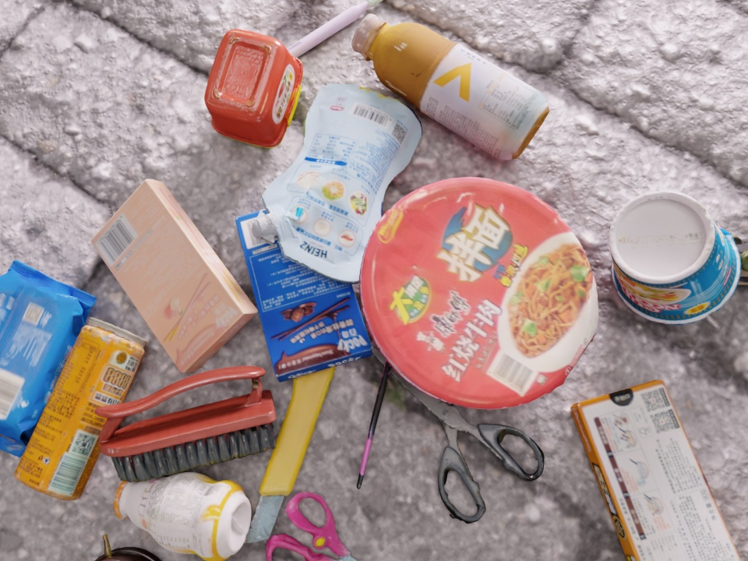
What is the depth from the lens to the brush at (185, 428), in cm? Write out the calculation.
Opposite edges: (99, 445), (273, 401)
True size across the view ≈ 14.7 cm
Size in the image = √((273 − 99)² + (445 − 401)²) = 179 px
Focal length ≈ 710 px
Distance from the camera = focal length × true size ÷ size in the image = 710 × 14.7 ÷ 179 = 58.3 cm
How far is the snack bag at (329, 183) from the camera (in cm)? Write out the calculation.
Opposite edges: (375, 90), (299, 263)
True size across the view ≈ 16.8 cm
Size in the image = √((375 − 299)² + (263 − 90)²) = 189 px
Distance from the camera = focal length × true size ÷ size in the image = 710 × 16.8 ÷ 189 = 63.1 cm
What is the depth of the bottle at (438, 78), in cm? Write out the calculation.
Opposite edges: (359, 25), (535, 134)
True size across the view ≈ 19.0 cm
Size in the image = √((535 − 359)² + (134 − 25)²) = 207 px
Distance from the camera = focal length × true size ÷ size in the image = 710 × 19.0 ÷ 207 = 65.2 cm
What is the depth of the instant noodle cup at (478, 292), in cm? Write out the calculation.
Opposite edges: (361, 292), (598, 294)
True size across the view ≈ 19.7 cm
Size in the image = √((598 − 361)² + (294 − 292)²) = 237 px
Distance from the camera = focal length × true size ÷ size in the image = 710 × 19.7 ÷ 237 = 59.0 cm
